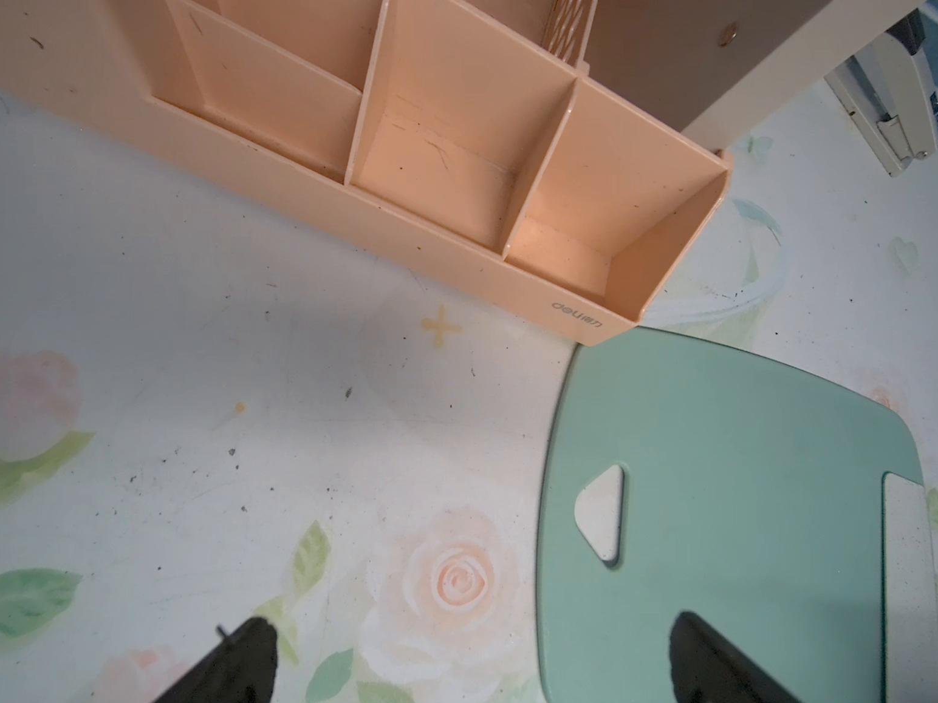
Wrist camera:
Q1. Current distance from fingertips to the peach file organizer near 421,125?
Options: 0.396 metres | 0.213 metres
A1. 0.213 metres

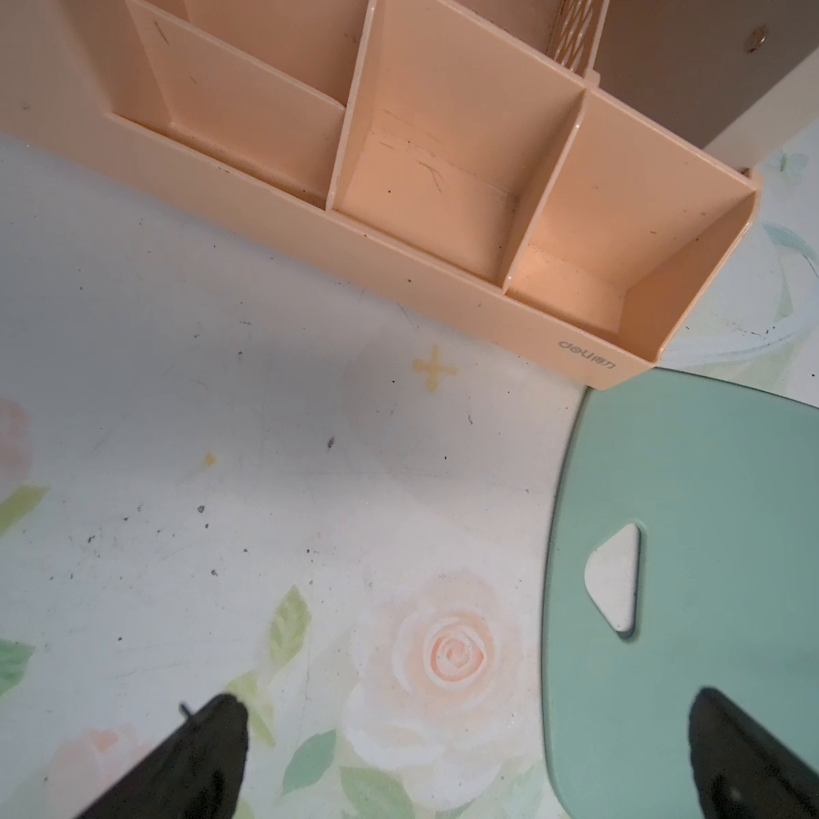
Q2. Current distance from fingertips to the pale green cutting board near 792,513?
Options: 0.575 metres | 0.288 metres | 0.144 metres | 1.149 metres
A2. 0.288 metres

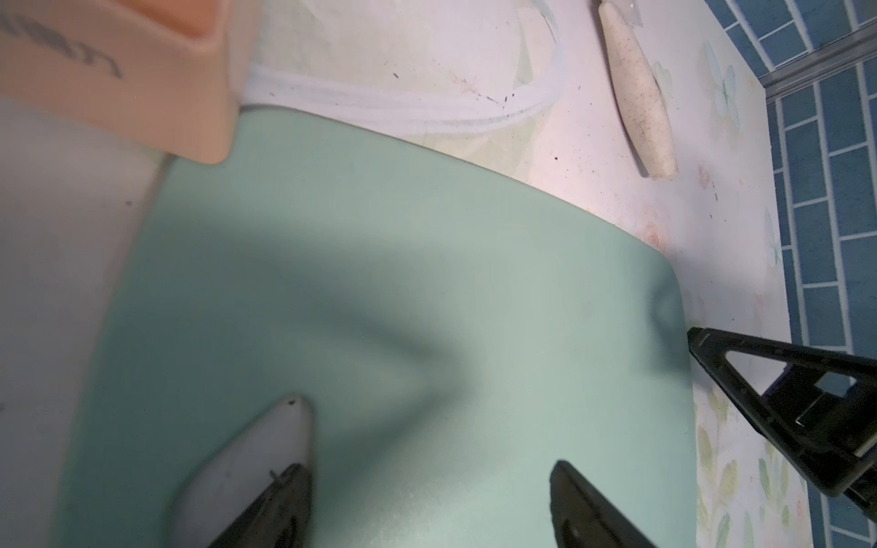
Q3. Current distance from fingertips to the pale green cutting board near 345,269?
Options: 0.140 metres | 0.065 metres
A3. 0.065 metres

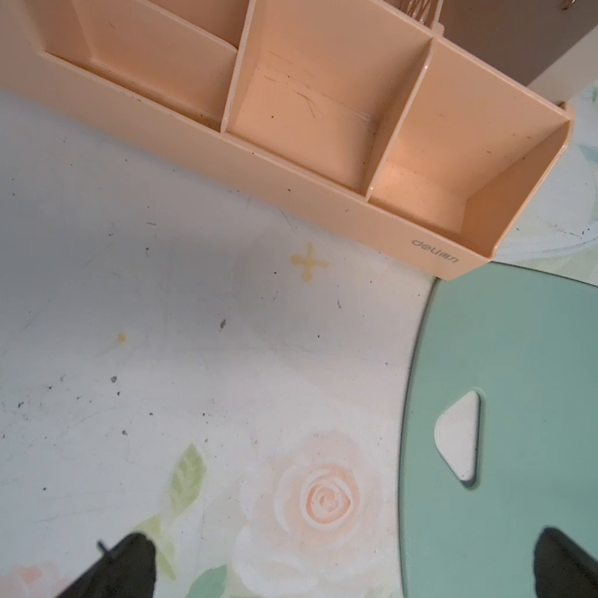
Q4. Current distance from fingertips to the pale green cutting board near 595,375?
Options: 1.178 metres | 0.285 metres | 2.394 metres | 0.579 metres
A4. 0.285 metres

